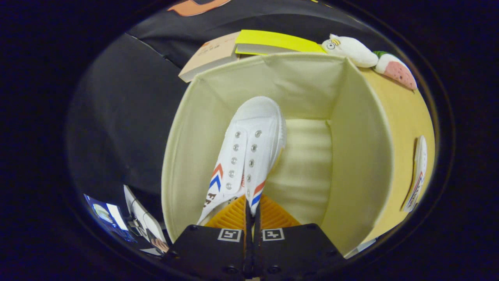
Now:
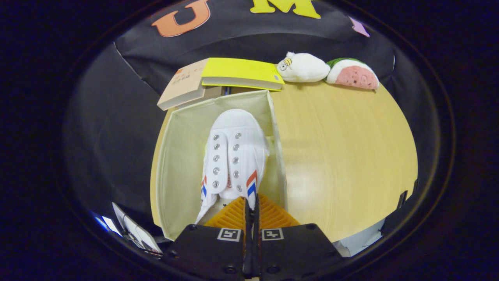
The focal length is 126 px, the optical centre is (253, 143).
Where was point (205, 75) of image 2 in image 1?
[239, 42]
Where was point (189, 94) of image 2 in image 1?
[219, 61]
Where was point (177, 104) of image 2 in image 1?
[204, 71]
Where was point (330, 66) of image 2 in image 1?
[378, 56]
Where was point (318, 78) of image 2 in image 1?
[368, 64]
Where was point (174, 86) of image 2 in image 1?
[199, 57]
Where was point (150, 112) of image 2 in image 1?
[171, 89]
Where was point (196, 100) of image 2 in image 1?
[229, 69]
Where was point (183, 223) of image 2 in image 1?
hidden
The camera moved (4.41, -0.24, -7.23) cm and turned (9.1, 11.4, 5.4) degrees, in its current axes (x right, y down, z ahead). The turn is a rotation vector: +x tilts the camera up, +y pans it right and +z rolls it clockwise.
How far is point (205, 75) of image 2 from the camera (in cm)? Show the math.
Same point in image 1: (239, 42)
Lens distortion: too large to triangulate
Depth ≈ 28.4 cm
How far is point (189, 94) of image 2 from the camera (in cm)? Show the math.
Same point in image 1: (219, 61)
Lens distortion: too large to triangulate
Depth ≈ 28.8 cm
